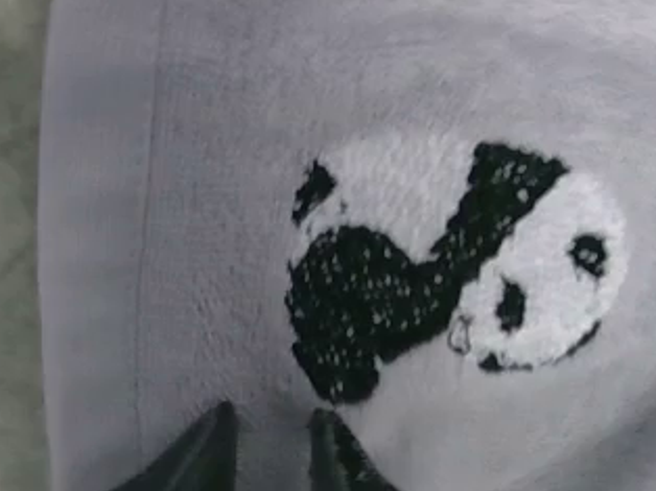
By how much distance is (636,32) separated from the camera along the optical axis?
155mm

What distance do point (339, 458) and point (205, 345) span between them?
0.108ft

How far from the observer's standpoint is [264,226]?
0.137m

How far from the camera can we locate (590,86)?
0.152 metres

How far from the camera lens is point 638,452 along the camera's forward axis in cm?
17.6

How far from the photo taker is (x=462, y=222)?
0.483 ft

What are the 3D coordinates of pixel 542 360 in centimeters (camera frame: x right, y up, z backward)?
(4.1, -2.2, -15.9)

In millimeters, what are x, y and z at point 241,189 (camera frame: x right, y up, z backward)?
(-14, 9, -135)

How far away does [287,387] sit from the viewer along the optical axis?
5.66 inches

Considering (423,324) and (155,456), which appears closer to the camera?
(155,456)

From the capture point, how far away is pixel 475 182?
14.7cm

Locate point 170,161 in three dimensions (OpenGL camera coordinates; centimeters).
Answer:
(-2.5, 1.3, -13.1)

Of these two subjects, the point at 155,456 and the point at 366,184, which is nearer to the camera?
the point at 155,456

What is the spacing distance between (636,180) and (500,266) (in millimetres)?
32

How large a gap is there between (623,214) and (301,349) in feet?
0.220

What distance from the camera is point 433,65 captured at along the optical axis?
141 mm

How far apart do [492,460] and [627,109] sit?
72 mm

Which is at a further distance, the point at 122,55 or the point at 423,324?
the point at 423,324

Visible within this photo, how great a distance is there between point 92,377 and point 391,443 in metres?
0.057

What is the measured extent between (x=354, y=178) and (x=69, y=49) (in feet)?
0.161

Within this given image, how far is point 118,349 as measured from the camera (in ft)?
0.444
